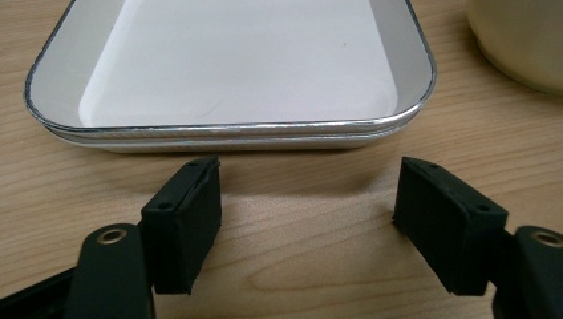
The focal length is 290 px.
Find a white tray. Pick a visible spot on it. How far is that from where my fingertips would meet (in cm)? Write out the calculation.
Where the fingertips would meet: pixel (306, 179), depth ≈ 11.4 cm
White tray: pixel (162, 75), depth ≈ 13.7 cm
Ahead = object depth - fingertip depth = 13.7 - 11.4 = 2.3 cm
Right of the fingertips ≈ -6.6 cm
Down from the fingertips ≈ -4.8 cm
Distance = √(ahead² + right² + down²) = √(2.3² + (-6.6)² + (-4.8)²) = 8.5 cm
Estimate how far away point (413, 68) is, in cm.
11.8
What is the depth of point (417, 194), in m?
0.08
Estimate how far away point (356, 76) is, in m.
0.13
